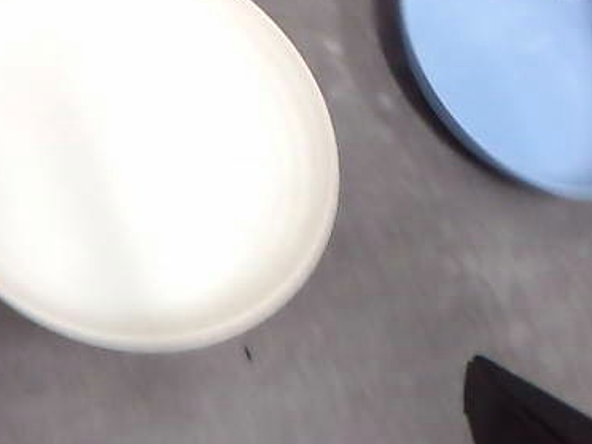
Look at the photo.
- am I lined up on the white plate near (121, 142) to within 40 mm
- no
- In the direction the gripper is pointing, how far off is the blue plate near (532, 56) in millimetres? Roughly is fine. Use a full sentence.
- The forward offset of the blue plate near (532, 56) from the gripper's fingertips along the gripper's axis is 384 mm.
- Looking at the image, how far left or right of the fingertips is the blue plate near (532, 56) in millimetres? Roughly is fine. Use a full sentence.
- The side offset from the fingertips to the blue plate near (532, 56) works out to 207 mm to the right.
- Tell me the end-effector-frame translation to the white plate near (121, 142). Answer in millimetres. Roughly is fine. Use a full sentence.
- In gripper coordinates, the offset from the fingertips to the white plate near (121, 142) is 49 mm to the left, 23 mm down and 238 mm forward.
